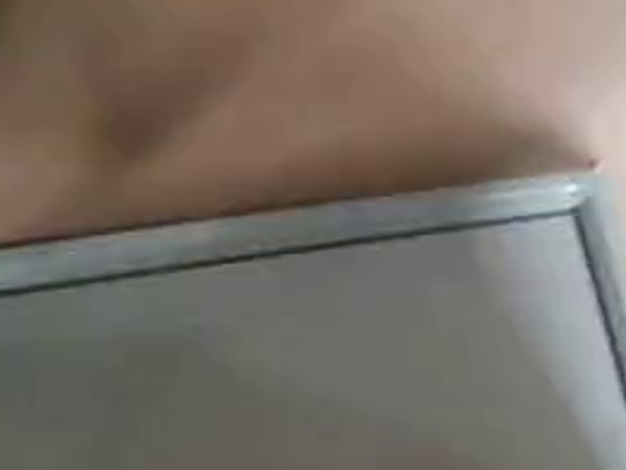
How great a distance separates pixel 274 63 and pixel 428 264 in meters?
0.158

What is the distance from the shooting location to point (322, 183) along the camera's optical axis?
0.395 m

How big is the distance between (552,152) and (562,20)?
0.360ft

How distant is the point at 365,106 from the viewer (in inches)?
13.18

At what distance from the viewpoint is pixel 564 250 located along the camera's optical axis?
0.437 m

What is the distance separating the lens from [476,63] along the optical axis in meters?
0.316

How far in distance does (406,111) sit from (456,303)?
113mm

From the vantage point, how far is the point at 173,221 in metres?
0.408

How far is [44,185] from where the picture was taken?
354 mm

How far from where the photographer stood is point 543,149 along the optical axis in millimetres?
395

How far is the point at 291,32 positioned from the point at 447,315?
0.589 ft

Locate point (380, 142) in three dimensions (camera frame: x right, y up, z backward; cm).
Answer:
(2.6, 3.5, -36.5)

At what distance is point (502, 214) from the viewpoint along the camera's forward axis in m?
0.433

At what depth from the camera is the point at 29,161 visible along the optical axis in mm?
336

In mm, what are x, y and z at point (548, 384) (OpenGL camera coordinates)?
(107, -68, -414)

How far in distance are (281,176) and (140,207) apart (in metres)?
0.059

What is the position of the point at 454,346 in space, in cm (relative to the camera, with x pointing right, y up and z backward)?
(6.4, -5.1, -41.5)
